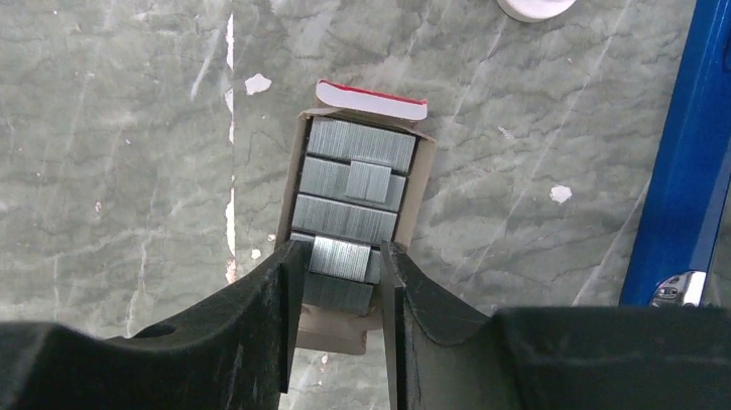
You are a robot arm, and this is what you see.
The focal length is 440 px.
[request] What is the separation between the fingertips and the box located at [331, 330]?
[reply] 3.0 cm.
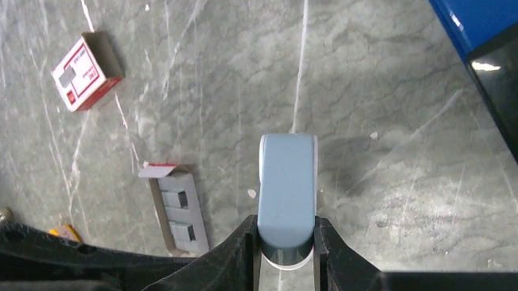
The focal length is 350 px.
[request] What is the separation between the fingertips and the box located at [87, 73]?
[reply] 22.4 cm.
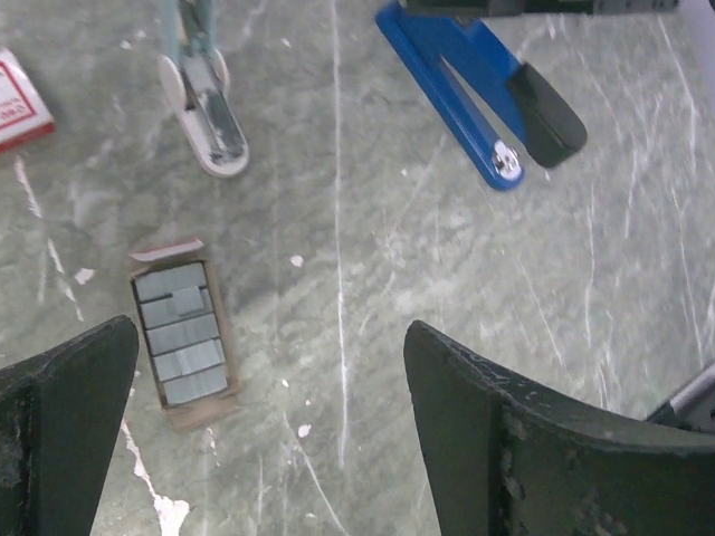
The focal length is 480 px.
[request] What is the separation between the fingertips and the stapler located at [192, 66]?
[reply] 15.4 cm.
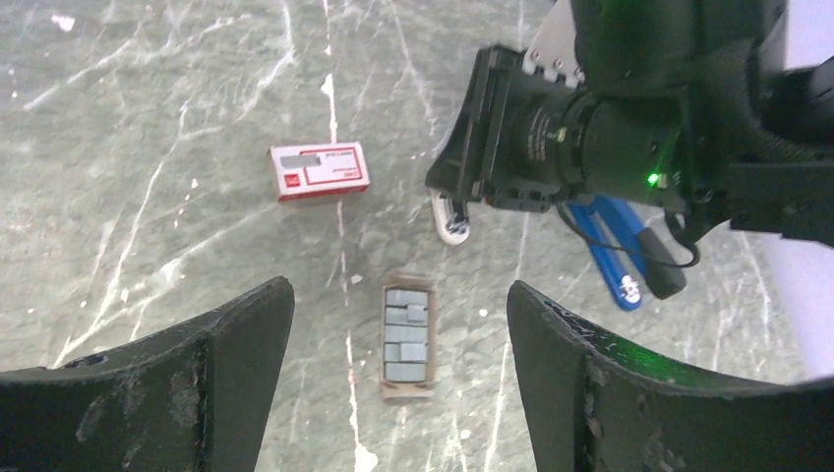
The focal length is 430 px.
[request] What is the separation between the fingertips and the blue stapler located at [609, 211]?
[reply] 32.5 cm.
